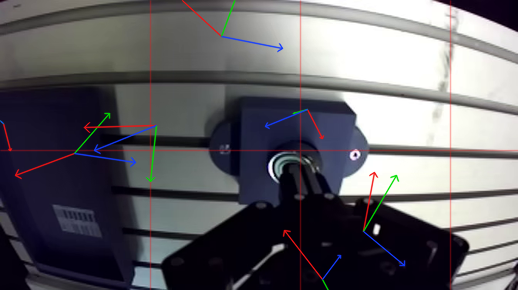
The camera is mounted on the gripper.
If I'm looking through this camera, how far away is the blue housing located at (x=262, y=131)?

18.8 cm.

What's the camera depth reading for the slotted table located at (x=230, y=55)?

18.8 cm.

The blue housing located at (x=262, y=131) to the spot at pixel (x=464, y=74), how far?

17.6 cm.

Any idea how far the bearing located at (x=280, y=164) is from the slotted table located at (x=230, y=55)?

7.8 cm.

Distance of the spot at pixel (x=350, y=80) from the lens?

20.1 cm.

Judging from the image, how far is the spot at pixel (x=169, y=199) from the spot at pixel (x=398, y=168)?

19.8 cm.

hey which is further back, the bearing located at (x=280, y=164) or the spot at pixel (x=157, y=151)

The spot at pixel (x=157, y=151).

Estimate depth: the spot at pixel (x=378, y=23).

18.0 cm.

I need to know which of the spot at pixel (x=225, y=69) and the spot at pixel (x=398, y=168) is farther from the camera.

The spot at pixel (x=398, y=168).

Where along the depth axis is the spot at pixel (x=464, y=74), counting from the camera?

18.8 cm.

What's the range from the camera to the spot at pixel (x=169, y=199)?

24.5 cm.

